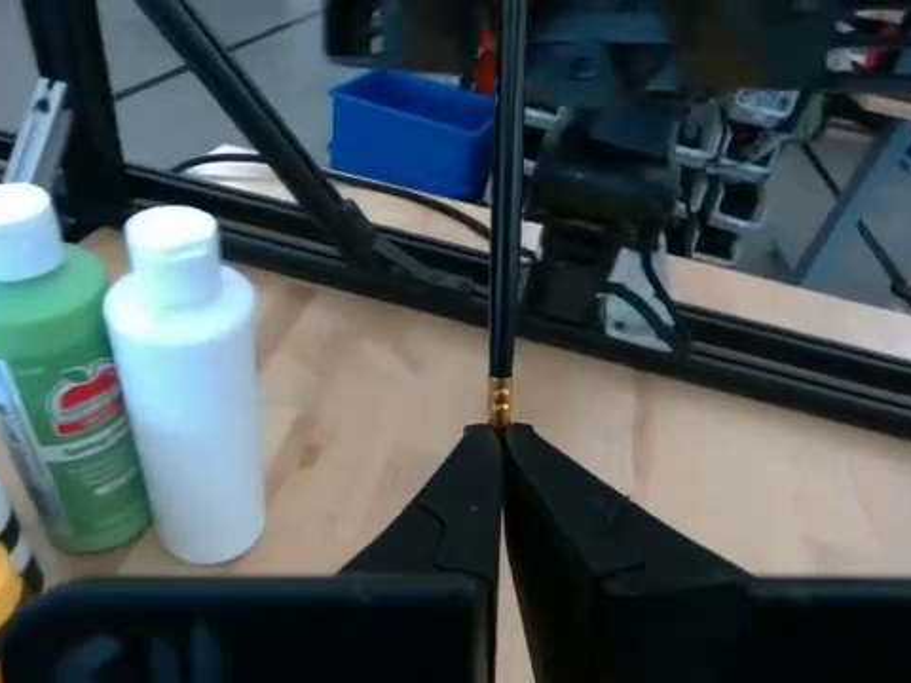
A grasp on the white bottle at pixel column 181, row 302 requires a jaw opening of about 4.6 cm.
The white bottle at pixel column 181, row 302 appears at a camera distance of 19.9 cm.
